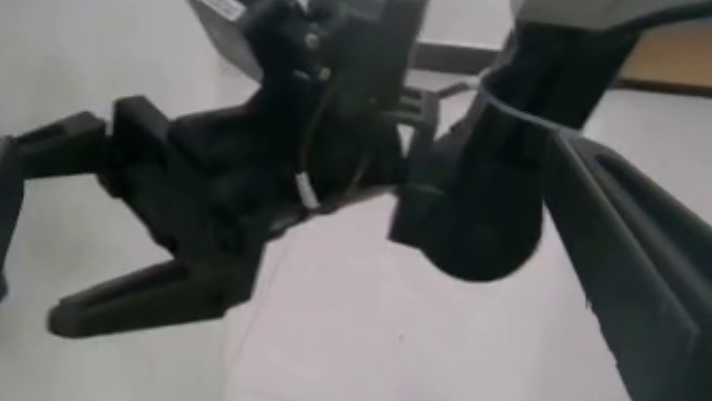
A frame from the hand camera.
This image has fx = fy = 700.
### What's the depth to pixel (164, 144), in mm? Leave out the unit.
303

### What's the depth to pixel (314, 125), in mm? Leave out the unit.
308

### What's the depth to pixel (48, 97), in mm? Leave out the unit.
368

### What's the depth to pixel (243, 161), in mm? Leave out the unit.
307

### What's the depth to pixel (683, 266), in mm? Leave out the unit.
98

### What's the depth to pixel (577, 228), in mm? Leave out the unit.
119

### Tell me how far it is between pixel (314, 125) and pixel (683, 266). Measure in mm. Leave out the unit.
222

